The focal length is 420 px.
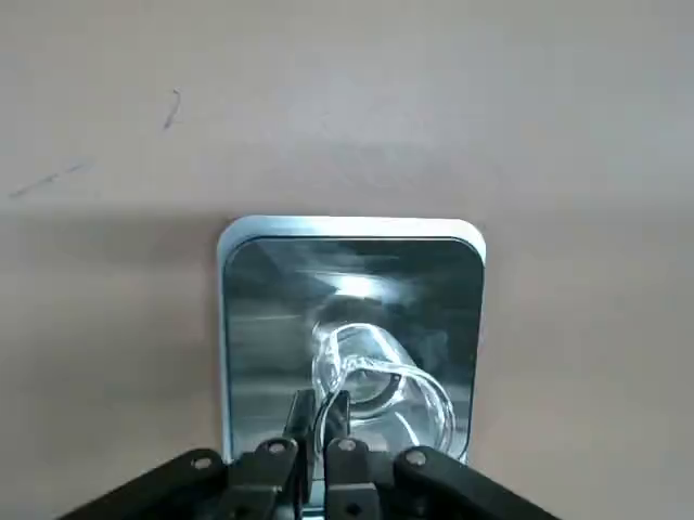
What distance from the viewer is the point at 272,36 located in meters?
0.214

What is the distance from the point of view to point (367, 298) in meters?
0.220

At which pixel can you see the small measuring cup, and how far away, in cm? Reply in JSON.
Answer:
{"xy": [383, 390], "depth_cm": 21.6}

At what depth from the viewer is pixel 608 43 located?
0.234 m

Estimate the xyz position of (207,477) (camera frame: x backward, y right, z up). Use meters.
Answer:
(-0.098, -0.033, -0.051)

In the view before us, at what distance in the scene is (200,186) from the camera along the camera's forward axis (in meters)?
0.224

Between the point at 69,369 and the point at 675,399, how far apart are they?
38.5 centimetres

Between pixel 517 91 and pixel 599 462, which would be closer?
pixel 517 91

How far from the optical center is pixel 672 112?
246 mm

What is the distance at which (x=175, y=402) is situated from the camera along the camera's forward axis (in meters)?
0.246

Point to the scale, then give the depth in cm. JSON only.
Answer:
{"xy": [251, 324], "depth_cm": 21.8}

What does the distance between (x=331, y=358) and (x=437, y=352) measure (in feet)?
0.195

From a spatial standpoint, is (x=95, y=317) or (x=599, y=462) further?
(x=599, y=462)

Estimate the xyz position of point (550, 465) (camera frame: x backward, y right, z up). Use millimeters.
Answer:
(-284, 138, -139)

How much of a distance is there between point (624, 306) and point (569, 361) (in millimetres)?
49

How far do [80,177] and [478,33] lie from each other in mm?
224

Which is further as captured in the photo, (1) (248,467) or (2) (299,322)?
(2) (299,322)

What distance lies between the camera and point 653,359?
27.7cm

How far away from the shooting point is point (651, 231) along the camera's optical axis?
0.851 ft
